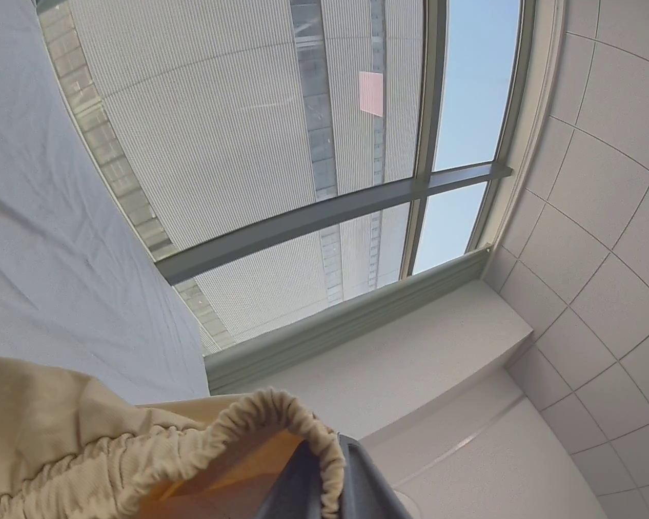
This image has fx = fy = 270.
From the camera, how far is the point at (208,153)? 1.12 m
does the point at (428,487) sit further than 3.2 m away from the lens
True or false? false
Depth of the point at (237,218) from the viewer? 1.39 m
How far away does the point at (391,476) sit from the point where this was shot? 1.81 m
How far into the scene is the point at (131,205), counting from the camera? 1.07 m
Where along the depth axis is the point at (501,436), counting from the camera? 1.93 m
